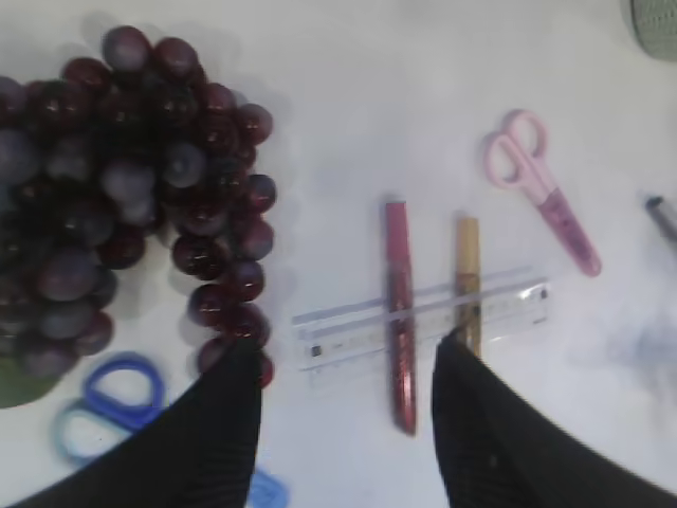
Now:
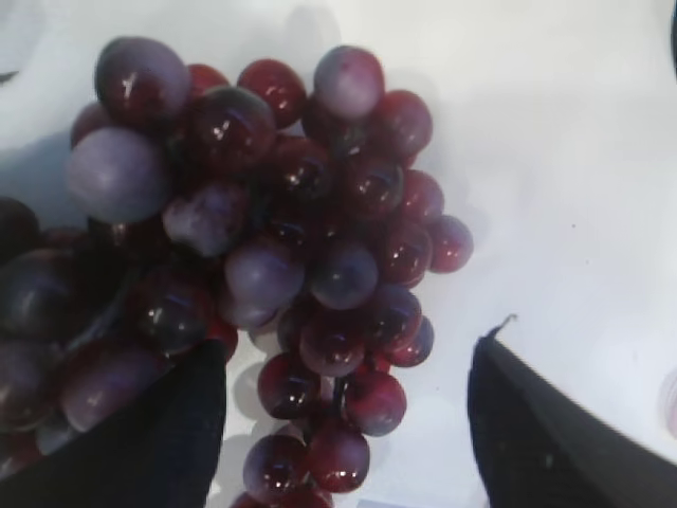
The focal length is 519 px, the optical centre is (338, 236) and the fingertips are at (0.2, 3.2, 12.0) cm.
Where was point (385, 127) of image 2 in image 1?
[164, 65]
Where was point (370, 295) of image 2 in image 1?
[204, 168]
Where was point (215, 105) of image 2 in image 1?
[44, 94]
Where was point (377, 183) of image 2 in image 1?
[176, 101]
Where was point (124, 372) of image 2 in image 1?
[67, 258]
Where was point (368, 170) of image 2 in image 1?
[168, 95]
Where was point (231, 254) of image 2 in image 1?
[98, 175]
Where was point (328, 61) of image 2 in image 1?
[105, 43]
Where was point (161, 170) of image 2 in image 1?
[28, 141]
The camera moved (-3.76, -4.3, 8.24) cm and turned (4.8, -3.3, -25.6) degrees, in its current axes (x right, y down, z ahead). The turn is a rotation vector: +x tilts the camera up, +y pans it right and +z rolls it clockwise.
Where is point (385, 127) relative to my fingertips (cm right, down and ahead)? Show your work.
Match in image 1: (164, 65)
Lens distortion: small
Without the rotation = (164, 65) rotated by (-4.8, 3.3, 25.6) degrees = (277, 64)
Disparity in x = 277 - 385 = -108 px
Pixels from centre = 277 - 338 = -61 px
Depth = (focal length * move right - pixels from centre * move ahead) / disparity = (519 * (-3.76) - (-61) * 8.24) / (-108) = (-1951.44 - (-502.64)) / (-108) = -1448.8 / (-108) = 13.4 cm
Right of the camera = (x - centre x) * depth / focal length = (385 - 338) * 13.4 / 519 = 1.2 cm
Down from the camera = (y - centre y) * depth / focal length = (127 - 236) * 13.4 / 519 = -2.8 cm
From the fingertips = (right, down, depth) - fingertips = (1.2, -2.8, 13.4) - (0.2, 3.2, 12.0) = (1.0, -6.0, 1.4) cm
Between the fingers? no
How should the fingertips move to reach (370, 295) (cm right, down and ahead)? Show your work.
Match in image 1: (204, 168)
Lens distortion: small
Without the rotation = (204, 168) rotated by (-4.8, 3.3, 25.6) degrees = (268, 168)
Disparity in y = 168 - 295 = -127 px
Pixels from centre = 168 - 236 = -68 px
Depth = (focal length * move down - pixels from centre * move ahead) / disparity = (519 * (-4.3) - (-68) * 8.24) / (-127) = (-2231.7 - (-560.32)) / (-127) = -1671.38 / (-127) = 13.2 cm
Right of the camera = (x - centre x) * depth / focal length = (370 - 338) * 13.2 / 519 = 0.8 cm
Down from the camera = (y - centre y) * depth / focal length = (295 - 236) * 13.2 / 519 = 1.5 cm
From the fingertips = (right, down, depth) - fingertips = (0.8, 1.5, 13.2) - (0.2, 3.2, 12.0) = (0.6, -1.7, 1.2) cm
Between the fingers? no
